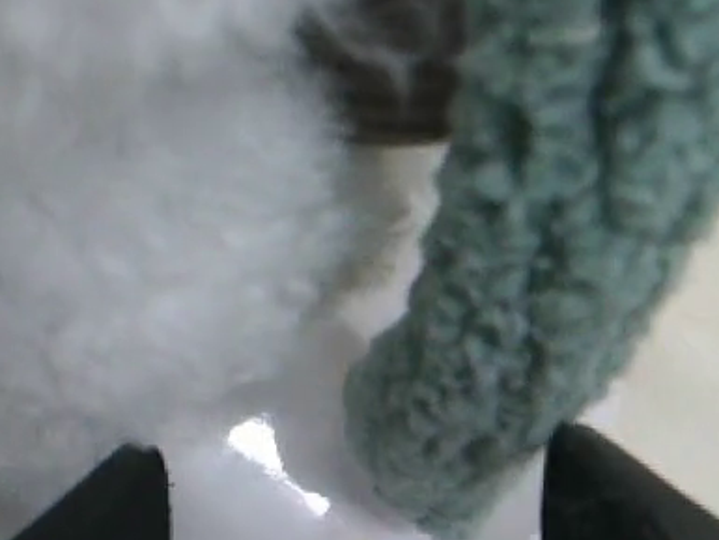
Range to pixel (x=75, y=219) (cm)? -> 9.3 centimeters
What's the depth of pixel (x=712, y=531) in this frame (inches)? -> 3.5 inches
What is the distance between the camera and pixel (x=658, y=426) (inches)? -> 8.0 inches
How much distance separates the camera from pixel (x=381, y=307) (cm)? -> 19.5 centimeters
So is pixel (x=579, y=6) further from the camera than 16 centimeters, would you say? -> nope
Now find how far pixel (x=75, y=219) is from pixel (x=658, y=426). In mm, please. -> 149 millimeters
